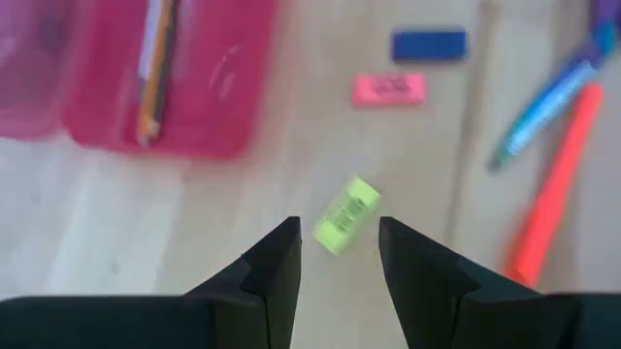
Input: Is the 50 millimeters opening of the gripper wide enough for the small yellow-green eraser at (347, 215)? Reply YES or NO.
Output: YES.
Input: Is the small yellow-green eraser at (347, 215) located up or down from the pink eraser at (388, 89), as seen in the picture?
Output: Down.
Input: Would moving the blue eraser at (429, 45) left or right bring it to the horizontal centre of the image?
Output: Left.
Input: What camera-frame translation would place the blue eraser at (429, 45) exactly where the pink eraser at (388, 89) is (left/right, up/down, forward/back)? No need to be exact.
Output: Left: 28 millimeters, down: 31 millimeters and forward: 0 millimeters.
